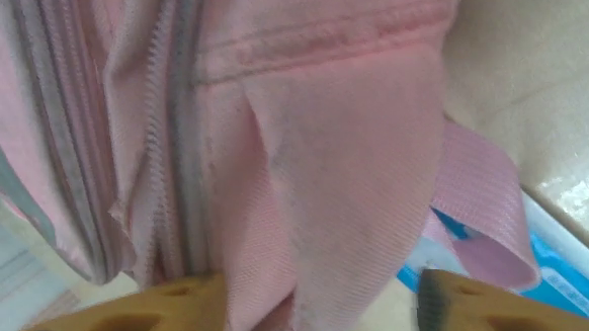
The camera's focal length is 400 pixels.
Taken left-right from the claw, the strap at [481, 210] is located 5.1 centimetres right.
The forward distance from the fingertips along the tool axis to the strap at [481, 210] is 4.0 centimetres.
